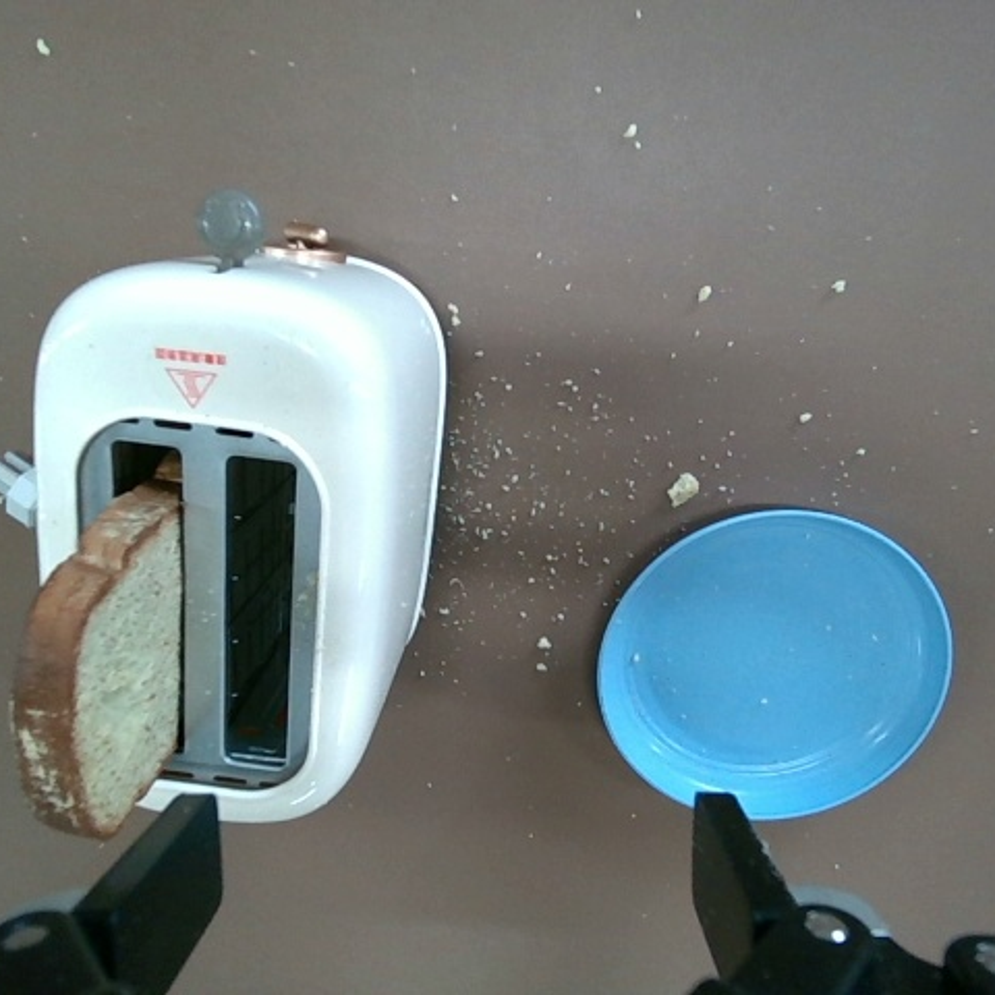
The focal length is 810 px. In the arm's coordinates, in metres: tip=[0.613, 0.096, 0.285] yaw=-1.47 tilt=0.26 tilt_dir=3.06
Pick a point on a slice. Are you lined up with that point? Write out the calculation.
Slice: at (100, 668)
Where the gripper would land: (516, 439)
Gap right in the image ~ -0.122 m
Gap up in the image ~ -0.016 m
Image right, in the arm's axes = (cos(yaw), sin(yaw)) = (cos(-1.47), sin(-1.47)) = (0.101, -0.995)
Image up, in the arm's axes = (-sin(yaw), cos(yaw)) = (0.995, 0.101)
Move = gap right * image right + gap up * image up = -0.122 * (0.101, -0.995) + (-0.016) * (0.995, 0.101) = (-0.028, 0.120) m
Target = tip + move = (0.613, 0.096) + (-0.028, 0.120) = (0.585, 0.216) m
Length of the move = sqrt((-0.028)**2 + 0.120**2) = 0.123 m
Lined up (within 0.02 m)? 0.123 >= 0.02, so no
